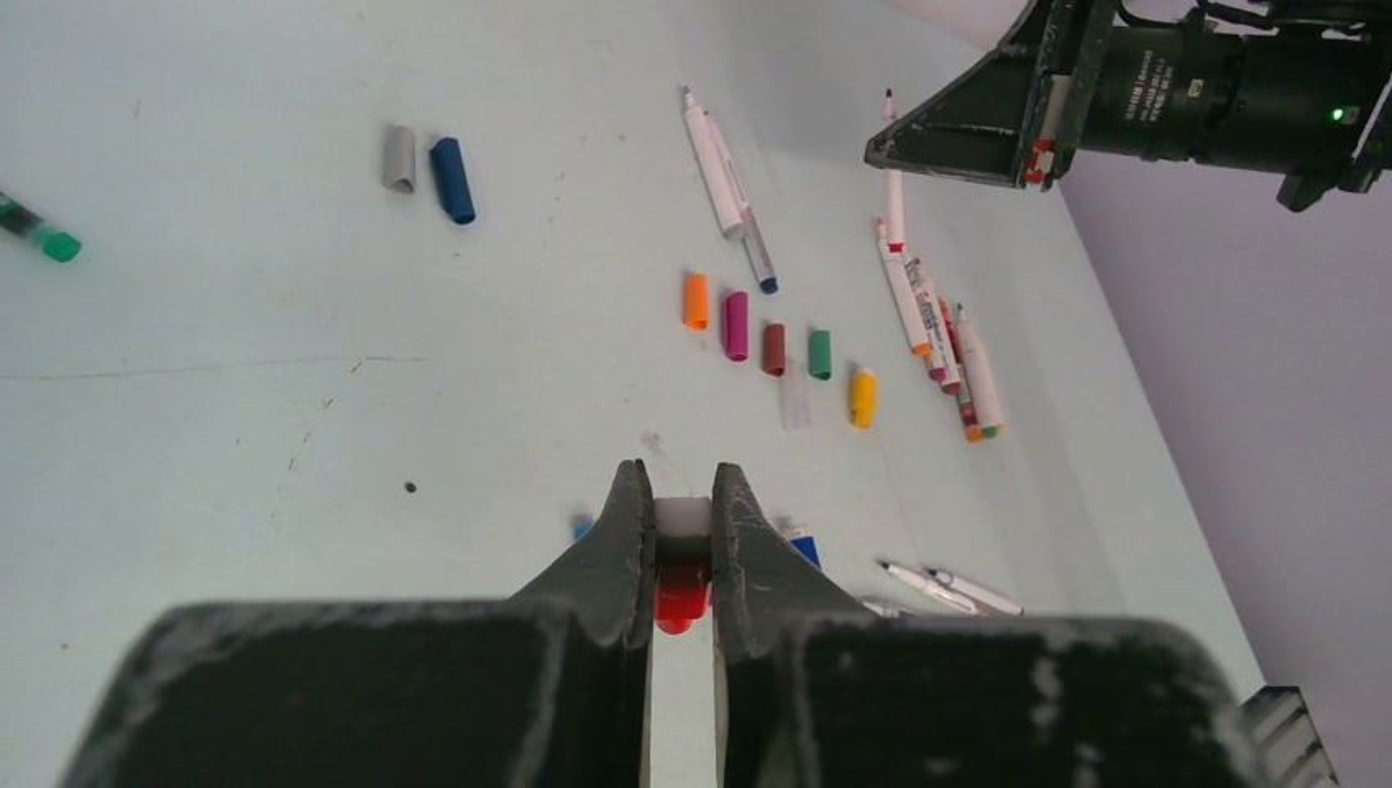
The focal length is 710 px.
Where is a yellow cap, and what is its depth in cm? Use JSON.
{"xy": [862, 384], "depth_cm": 44.5}
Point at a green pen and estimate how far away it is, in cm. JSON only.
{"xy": [22, 220], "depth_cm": 23.2}
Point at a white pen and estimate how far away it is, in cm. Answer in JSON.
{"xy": [954, 581], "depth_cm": 43.9}
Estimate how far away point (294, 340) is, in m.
0.27
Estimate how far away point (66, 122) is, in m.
0.26
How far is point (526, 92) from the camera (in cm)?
38.5
